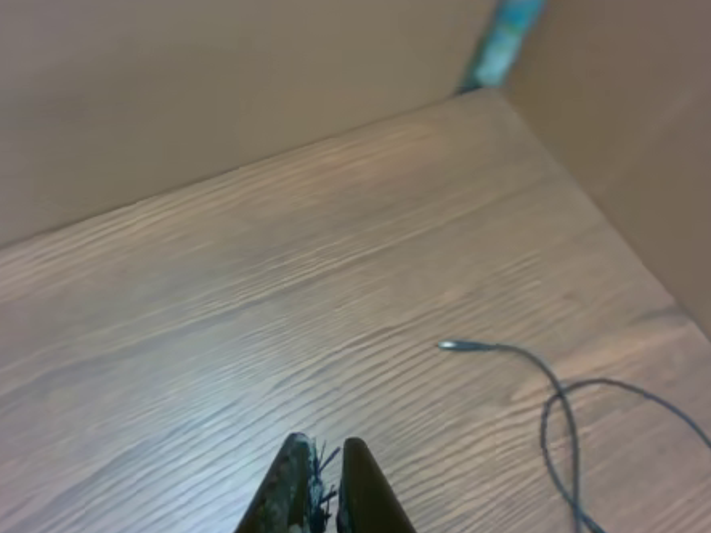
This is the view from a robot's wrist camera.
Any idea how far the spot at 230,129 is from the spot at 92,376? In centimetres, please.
About 29.3 cm
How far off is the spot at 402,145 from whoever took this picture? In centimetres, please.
About 68.1 cm
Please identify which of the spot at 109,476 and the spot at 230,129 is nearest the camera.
The spot at 109,476
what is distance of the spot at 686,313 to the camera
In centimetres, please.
About 61.8 cm
